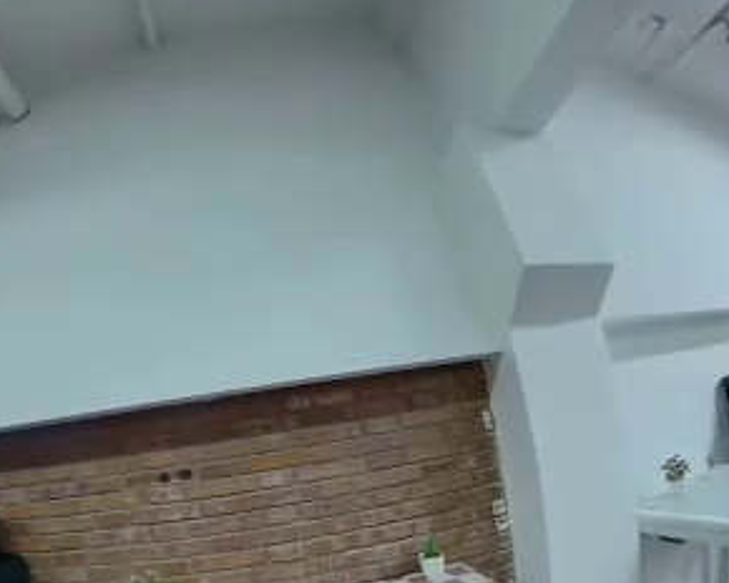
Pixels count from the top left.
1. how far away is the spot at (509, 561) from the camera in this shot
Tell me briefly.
Relative to the camera, the spot at (509, 561) sits at a depth of 112.5 cm.
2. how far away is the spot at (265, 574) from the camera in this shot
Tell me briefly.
Relative to the camera, the spot at (265, 574) sits at a depth of 91.0 cm.
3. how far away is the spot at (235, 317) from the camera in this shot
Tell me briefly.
Relative to the camera, the spot at (235, 317) sits at a depth of 108.7 cm.
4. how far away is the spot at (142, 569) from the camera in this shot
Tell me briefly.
Relative to the camera, the spot at (142, 569) sits at a depth of 80.9 cm.
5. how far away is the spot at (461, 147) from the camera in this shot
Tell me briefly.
Relative to the camera, the spot at (461, 147) sits at a depth of 138.1 cm.
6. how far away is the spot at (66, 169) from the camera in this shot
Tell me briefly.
Relative to the camera, the spot at (66, 169) sits at a depth of 117.1 cm.
